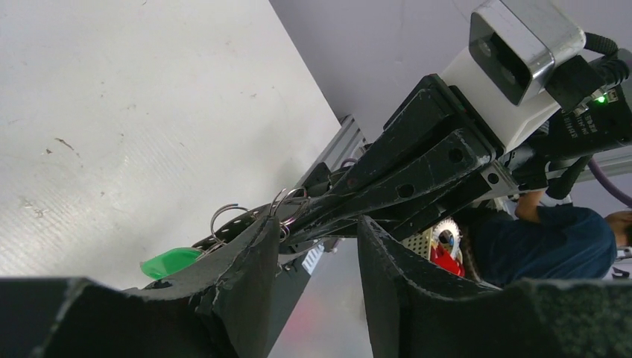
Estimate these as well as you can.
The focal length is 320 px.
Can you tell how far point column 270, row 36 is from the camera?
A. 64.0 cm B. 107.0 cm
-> A.
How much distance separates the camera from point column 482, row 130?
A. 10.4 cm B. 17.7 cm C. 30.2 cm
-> B.
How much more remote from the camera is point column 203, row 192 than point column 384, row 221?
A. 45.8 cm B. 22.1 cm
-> B.
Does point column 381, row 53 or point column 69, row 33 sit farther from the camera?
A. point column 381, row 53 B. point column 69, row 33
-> A.
